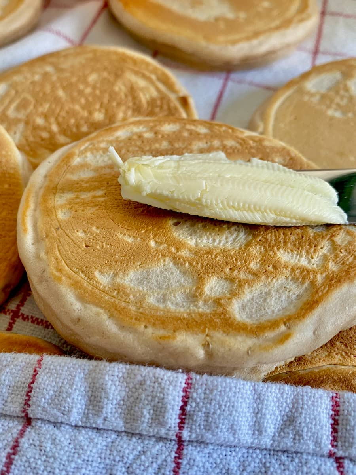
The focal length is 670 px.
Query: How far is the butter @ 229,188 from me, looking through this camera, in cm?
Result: 15.3 centimetres
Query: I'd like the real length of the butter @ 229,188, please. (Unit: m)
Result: 0.052 metres
